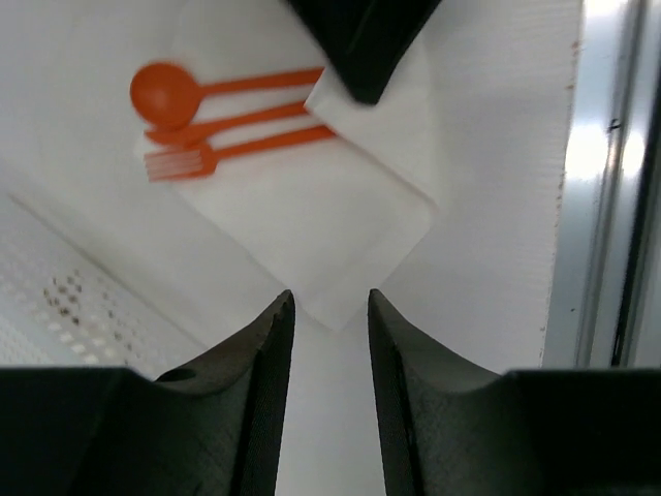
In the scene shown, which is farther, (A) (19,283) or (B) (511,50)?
(A) (19,283)

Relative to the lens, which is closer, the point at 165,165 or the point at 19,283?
the point at 165,165

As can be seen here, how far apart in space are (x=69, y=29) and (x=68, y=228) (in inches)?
6.18

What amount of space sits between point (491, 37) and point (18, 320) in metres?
0.489

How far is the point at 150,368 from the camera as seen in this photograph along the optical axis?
0.322 meters

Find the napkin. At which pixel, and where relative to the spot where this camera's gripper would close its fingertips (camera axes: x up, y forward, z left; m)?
(310,221), offset (0.032, 0.103, 0.014)

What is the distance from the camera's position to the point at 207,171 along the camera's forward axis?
0.893 feet

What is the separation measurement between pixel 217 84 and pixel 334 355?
192 millimetres

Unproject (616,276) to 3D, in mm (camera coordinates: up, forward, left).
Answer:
(-17, 200, -141)

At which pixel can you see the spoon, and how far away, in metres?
(165,93), 0.263 metres

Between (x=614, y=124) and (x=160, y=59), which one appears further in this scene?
(x=160, y=59)

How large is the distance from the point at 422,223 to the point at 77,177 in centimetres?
28.2

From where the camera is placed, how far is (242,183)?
0.870 ft

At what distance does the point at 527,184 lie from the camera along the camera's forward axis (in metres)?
0.204

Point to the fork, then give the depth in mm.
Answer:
[176, 164], 282 mm

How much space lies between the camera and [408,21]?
162 millimetres

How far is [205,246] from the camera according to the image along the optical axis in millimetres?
290

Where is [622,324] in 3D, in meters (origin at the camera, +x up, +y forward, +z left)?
(-0.042, 0.203, -0.147)

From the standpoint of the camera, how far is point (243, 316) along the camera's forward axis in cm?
29.0

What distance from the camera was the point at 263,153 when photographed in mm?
255

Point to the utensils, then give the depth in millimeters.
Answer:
(225, 123), 259 millimeters
